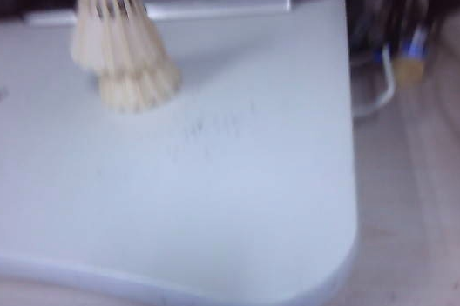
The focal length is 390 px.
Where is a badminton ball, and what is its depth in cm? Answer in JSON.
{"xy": [117, 43], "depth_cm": 26.1}
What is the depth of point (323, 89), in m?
0.28
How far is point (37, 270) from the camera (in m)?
0.20
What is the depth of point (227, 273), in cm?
17.5
